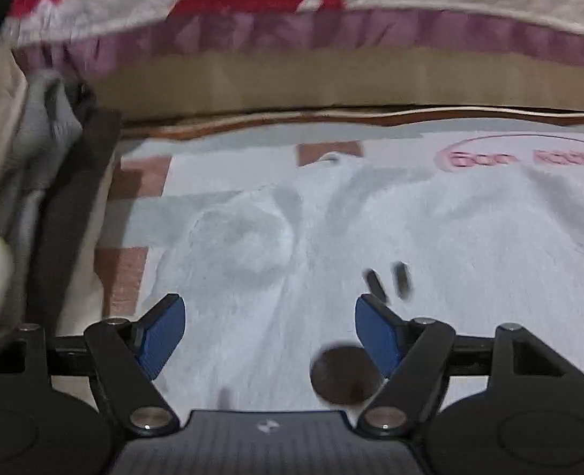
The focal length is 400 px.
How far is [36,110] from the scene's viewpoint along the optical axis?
0.233m

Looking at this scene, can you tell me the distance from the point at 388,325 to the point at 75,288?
237mm

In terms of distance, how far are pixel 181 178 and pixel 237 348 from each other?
0.199m

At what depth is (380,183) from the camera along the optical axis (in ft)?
1.221

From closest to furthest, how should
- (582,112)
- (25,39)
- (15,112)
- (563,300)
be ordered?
(15,112), (563,300), (25,39), (582,112)

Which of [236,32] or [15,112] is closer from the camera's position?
[15,112]

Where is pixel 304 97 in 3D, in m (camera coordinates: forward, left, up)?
(0.450, -0.016, 0.163)

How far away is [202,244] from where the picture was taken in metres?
0.332

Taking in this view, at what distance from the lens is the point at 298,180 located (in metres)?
0.376

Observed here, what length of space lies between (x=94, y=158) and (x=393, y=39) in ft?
1.074

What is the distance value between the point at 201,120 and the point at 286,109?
10.5 centimetres

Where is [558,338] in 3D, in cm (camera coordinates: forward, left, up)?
(24.6, -20.2, -7.8)

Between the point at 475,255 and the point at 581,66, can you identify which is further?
the point at 581,66

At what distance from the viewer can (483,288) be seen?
0.934ft

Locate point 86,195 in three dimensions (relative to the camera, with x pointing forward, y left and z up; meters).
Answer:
(0.281, 0.160, 0.031)

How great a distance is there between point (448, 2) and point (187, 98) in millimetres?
321

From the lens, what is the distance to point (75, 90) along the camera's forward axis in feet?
0.992

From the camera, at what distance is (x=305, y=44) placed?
389 mm

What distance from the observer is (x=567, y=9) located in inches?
13.47

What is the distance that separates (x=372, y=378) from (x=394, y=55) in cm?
34.5

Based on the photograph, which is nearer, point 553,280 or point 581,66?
point 553,280

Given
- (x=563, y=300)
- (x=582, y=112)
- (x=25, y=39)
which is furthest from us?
(x=582, y=112)

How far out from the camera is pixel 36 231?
229 millimetres
